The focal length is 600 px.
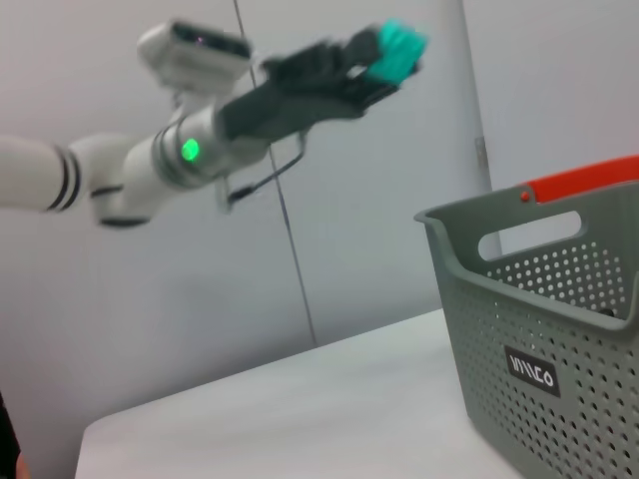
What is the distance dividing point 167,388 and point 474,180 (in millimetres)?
529

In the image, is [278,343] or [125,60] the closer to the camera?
[125,60]

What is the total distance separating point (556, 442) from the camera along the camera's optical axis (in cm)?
40.1

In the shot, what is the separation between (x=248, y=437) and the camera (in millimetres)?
634

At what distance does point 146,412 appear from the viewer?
0.762 metres

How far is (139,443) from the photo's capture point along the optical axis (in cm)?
67.8

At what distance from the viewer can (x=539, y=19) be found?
2.297ft

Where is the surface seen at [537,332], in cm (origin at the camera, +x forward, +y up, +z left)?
(37.8, -5.7, -13.2)

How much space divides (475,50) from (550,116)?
164 mm

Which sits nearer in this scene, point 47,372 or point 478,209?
point 478,209

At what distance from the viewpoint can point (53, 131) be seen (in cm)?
75.9

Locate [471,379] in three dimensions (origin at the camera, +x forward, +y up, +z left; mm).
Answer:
(511, -116, -123)

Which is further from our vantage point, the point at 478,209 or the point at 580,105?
the point at 580,105

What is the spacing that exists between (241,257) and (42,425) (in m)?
0.337

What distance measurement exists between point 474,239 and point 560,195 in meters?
0.098

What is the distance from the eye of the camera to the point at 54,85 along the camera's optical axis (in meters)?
0.751

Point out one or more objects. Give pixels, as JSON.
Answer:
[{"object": "teal block", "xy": [398, 51]}]

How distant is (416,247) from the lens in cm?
89.7
